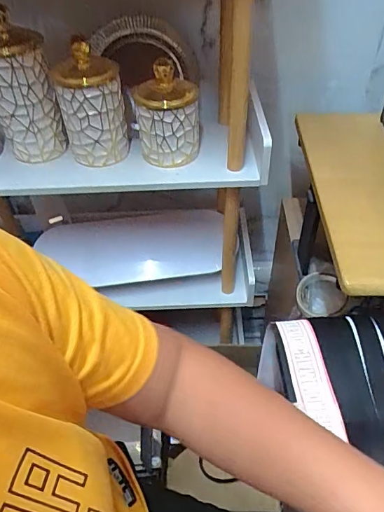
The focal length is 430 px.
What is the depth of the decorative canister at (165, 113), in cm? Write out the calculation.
Edges: (157, 58), (179, 167)
Real size ≈ 19.1 cm
Size in the image = √((179 - 157)² + (167 - 58)²) = 111 px
Depth = focal length × real size / size in the image = 430 × 19.1 / 111 = 74.0 cm
